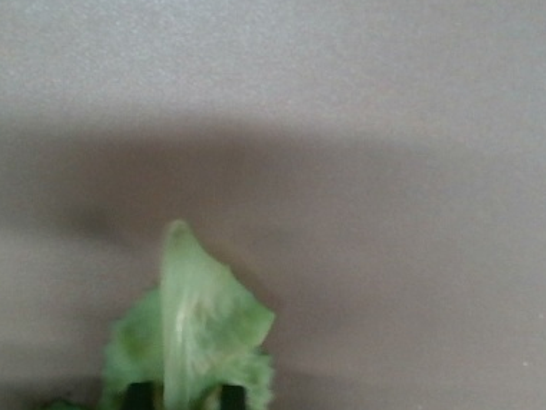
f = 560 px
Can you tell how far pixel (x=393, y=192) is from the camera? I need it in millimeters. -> Estimated at 164 millimeters.
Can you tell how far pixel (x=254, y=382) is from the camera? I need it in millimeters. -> Estimated at 158 millimeters.
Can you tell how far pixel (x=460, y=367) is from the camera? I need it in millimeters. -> Estimated at 181 millimeters.
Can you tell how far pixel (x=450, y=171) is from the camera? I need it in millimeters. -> Estimated at 166 millimeters.
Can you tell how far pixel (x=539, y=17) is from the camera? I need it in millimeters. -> Estimated at 161 millimeters.
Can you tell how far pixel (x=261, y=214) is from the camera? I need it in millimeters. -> Estimated at 159 millimeters.
